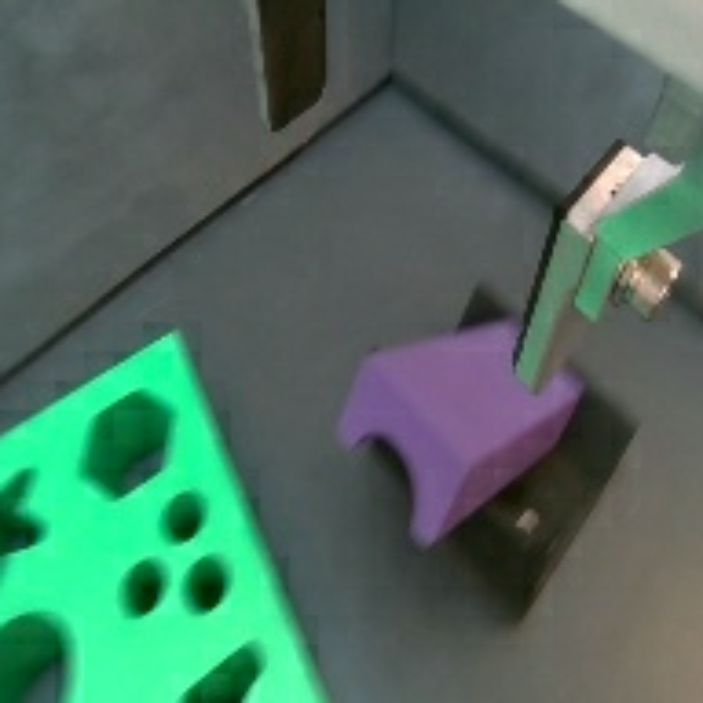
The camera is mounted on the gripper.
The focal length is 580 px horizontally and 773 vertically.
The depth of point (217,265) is 0.455 metres.
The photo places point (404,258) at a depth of 0.448 metres.
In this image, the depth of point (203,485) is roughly 0.312 metres.
